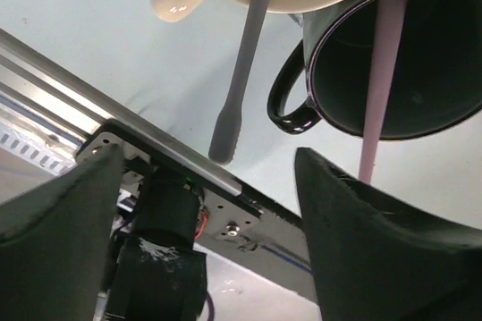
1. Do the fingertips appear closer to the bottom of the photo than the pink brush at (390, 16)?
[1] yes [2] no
[1]
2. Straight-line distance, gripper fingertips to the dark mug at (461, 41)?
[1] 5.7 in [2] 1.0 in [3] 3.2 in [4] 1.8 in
[1]
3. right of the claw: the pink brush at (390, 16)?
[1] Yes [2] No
[1]
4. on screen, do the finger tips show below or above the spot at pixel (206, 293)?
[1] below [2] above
[2]
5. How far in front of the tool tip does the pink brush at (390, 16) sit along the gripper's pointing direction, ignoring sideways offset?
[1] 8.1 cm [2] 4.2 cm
[1]
